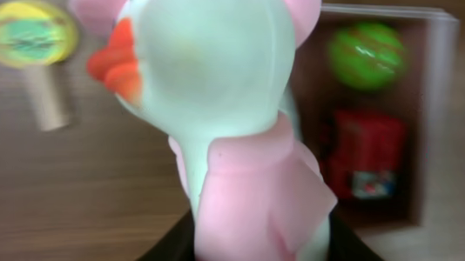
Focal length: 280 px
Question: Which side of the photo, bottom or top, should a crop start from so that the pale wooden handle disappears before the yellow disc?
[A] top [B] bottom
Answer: [B] bottom

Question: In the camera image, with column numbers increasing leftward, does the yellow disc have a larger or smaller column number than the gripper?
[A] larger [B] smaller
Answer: [A] larger

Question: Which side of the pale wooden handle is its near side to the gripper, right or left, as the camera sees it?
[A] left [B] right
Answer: [B] right

